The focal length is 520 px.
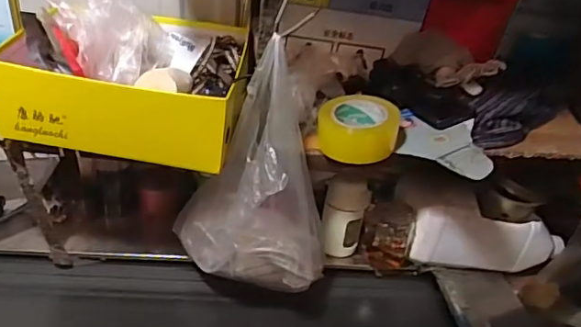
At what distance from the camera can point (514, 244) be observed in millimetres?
1007

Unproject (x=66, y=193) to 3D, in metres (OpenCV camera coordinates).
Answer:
(-0.458, 0.060, 1.016)

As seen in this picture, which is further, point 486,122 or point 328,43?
point 328,43

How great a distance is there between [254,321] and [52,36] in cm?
53.5

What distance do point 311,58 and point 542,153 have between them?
0.410m

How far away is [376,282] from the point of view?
1022 millimetres

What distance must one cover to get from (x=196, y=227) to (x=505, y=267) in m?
0.597

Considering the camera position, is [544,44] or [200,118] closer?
[200,118]

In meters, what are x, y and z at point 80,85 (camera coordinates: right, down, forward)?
(-0.287, -0.105, 0.695)

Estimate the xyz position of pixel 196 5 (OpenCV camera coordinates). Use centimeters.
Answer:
(-17.4, -28.1, 96.5)

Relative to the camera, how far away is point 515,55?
1033 millimetres

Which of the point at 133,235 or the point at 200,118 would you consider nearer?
the point at 200,118

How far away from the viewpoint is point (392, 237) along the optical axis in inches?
38.88

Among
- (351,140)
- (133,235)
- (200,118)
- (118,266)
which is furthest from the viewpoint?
(133,235)

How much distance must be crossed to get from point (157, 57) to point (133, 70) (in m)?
0.073

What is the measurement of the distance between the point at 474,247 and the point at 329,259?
0.264 meters

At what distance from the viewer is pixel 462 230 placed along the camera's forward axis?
1.015m

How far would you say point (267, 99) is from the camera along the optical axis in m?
0.729

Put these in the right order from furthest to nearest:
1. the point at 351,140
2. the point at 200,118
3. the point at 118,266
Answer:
the point at 118,266 → the point at 351,140 → the point at 200,118

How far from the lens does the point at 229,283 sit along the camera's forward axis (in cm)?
92.9

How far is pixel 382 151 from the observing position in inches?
31.99

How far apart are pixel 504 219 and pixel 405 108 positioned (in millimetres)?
315

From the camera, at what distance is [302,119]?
0.877 m
